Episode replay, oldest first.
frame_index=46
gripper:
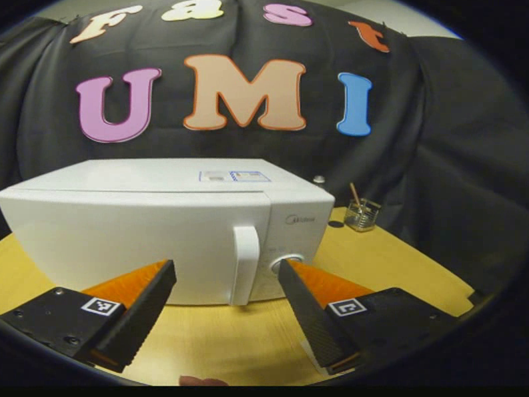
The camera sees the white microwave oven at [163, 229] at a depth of 19.3 cm.
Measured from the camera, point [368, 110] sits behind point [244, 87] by 8.6 cm.
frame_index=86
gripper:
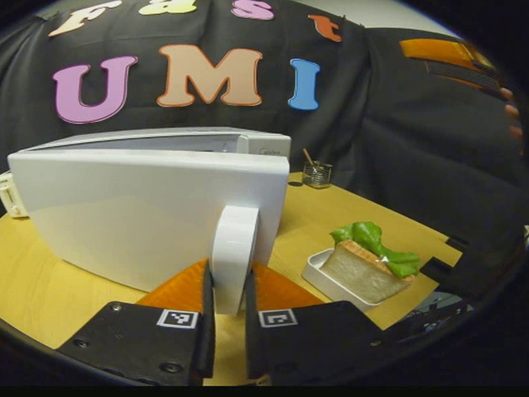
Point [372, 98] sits 73.0 cm from the camera.
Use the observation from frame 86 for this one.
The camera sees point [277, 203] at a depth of 14.0 cm.
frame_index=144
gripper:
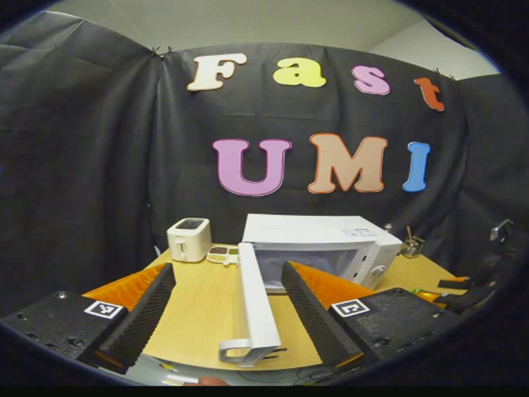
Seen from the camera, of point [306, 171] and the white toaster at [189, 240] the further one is point [306, 171].
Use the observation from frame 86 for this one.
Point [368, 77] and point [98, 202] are 102.0 cm apart.
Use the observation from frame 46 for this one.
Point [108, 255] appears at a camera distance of 18.7 cm.
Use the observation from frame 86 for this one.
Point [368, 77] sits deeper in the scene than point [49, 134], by 33.4 cm.
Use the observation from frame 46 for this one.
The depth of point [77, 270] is 18.2 cm.
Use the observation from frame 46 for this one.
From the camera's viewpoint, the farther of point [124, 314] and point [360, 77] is point [360, 77].
